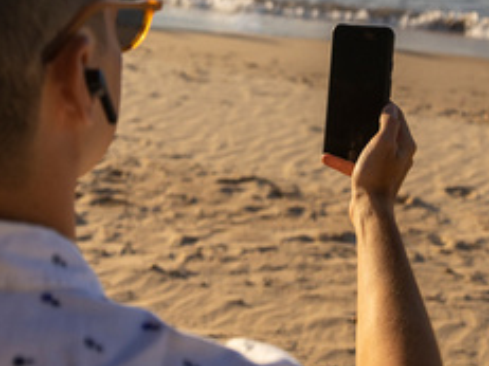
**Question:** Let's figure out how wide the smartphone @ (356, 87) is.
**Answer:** 61 millimeters

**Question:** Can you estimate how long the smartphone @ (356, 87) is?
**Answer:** 141 millimeters

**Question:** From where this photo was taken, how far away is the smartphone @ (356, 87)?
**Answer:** 1340 millimeters

